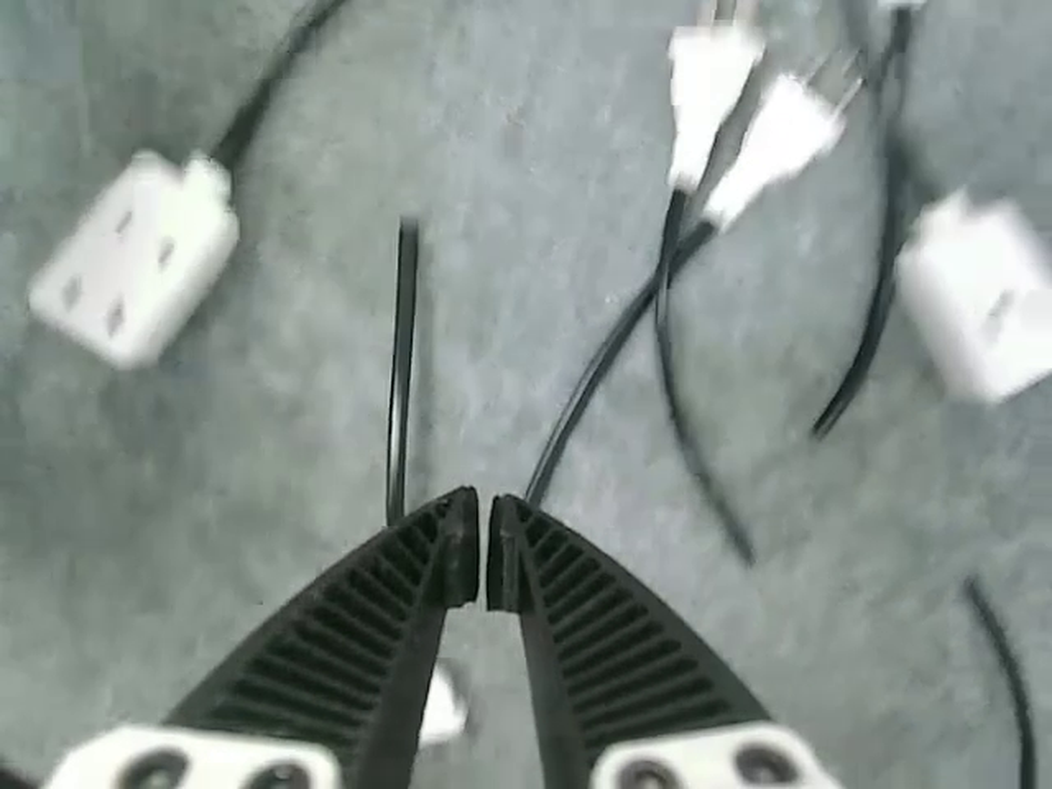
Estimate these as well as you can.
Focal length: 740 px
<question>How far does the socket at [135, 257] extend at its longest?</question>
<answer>Maybe 0.062 metres.</answer>
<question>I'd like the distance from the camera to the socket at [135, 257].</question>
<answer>Approximately 0.202 metres.</answer>
